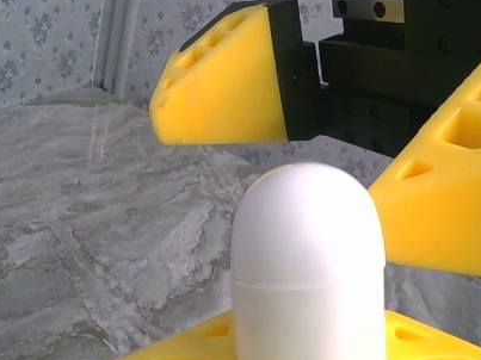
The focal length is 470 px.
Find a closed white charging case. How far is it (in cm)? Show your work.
Location: (306, 285)
Edge pixels: (233, 305), (384, 304)
Apparent size = sqrt((384 - 233)^2 + (305 - 304)^2) = 151 px
True size: about 2.0 cm
Distance = focal length * true size / apparent size = 470 * 2.0 / 151 = 6.2 cm
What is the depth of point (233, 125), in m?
0.182
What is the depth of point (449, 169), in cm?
8.8
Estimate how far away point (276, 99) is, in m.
0.190
